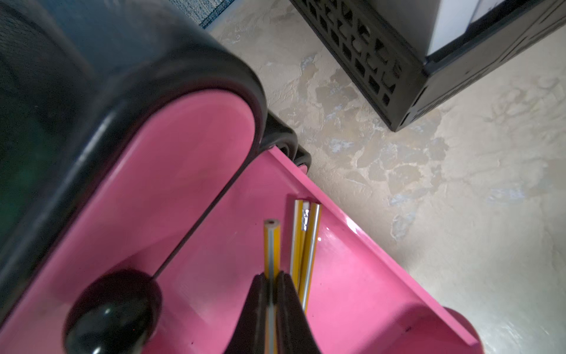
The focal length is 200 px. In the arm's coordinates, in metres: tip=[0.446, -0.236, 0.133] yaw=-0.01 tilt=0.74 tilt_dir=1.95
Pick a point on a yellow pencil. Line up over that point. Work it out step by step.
Yellow pencil: pixel (271, 245)
Going straight down, the gripper lands at: (275, 284)
Error right in the picture: about 0.006 m, ignoring height (the point only appears left of the landing spot because of the viewpoint)
Error up in the picture: about 0.020 m
Picture right, in the arm's axes = (cos(yaw), sin(yaw)) = (cos(-0.01), sin(-0.01)) = (1.000, -0.010)
Picture up, in the arm's axes = (-sin(yaw), cos(yaw)) = (0.010, 1.000)
Move = error right * picture right + error up * picture up = 0.006 * (1.000, -0.010) + 0.020 * (0.010, 1.000) = (0.006, 0.020) m
New position = tip + move = (0.446, -0.236) + (0.006, 0.020) = (0.452, -0.216) m
Distance to move = sqrt(0.006^2 + 0.020^2) = 0.021 m
Lined up already (within 0.02 m)? 0.021 >= 0.02, so no
